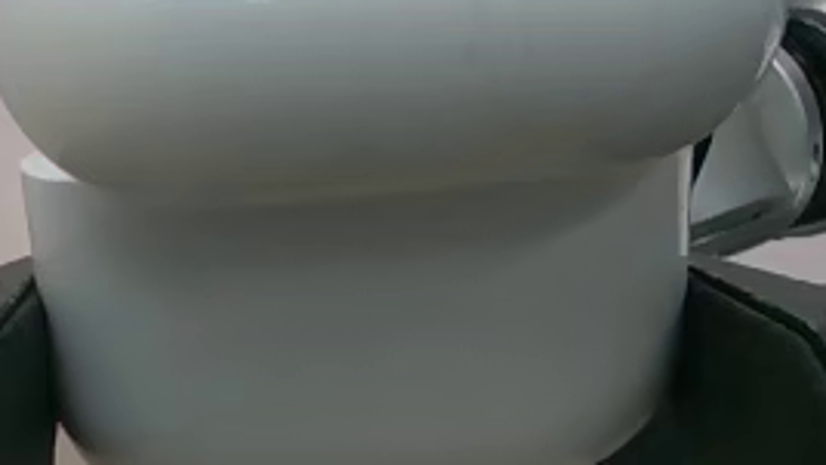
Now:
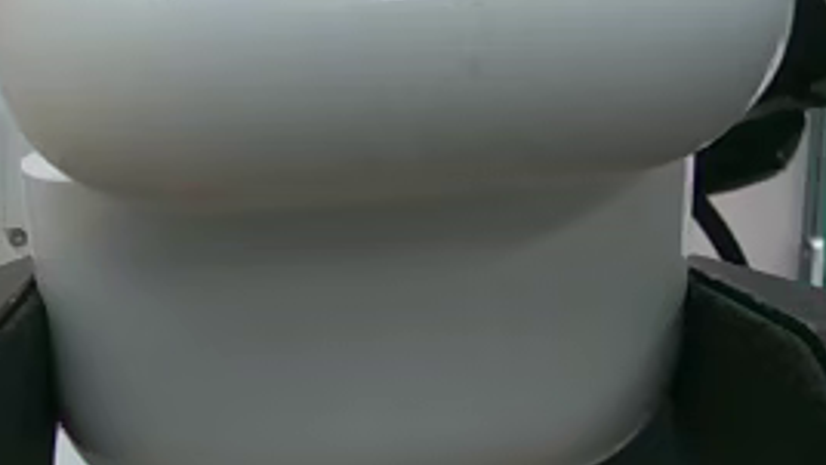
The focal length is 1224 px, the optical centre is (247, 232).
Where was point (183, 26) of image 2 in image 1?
moved
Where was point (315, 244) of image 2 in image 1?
moved
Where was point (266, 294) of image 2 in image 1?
moved
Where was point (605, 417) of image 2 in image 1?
on the gripper
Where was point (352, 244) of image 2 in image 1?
moved
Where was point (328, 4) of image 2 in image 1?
moved
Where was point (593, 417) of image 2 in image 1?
on the gripper
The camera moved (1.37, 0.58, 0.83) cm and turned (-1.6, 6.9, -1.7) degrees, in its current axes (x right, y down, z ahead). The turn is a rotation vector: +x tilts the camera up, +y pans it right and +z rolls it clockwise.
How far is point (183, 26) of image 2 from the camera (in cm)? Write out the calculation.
Match in image 1: it moved, so can't triangulate
Depth by eye ≈ 7.3 cm
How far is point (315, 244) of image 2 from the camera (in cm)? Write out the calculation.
Match in image 1: it moved, so can't triangulate
Depth by eye ≈ 8.8 cm
